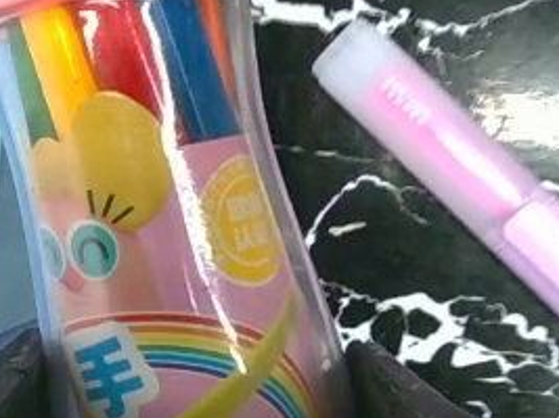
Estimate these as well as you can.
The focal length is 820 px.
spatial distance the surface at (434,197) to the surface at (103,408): 15.8 cm
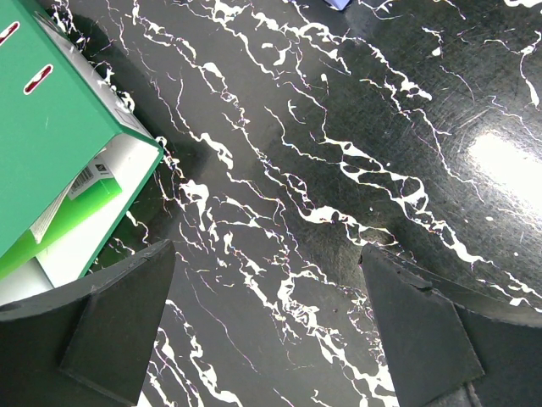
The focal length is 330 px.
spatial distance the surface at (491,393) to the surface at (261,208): 26.6 cm
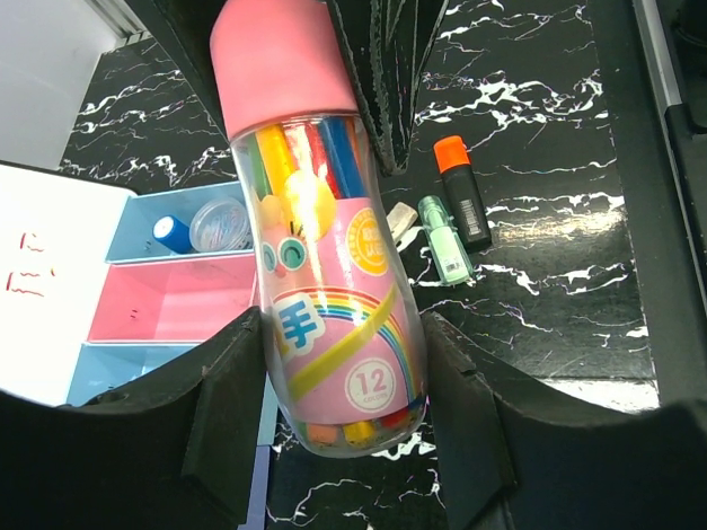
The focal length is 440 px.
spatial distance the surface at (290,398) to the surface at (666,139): 38.9 cm
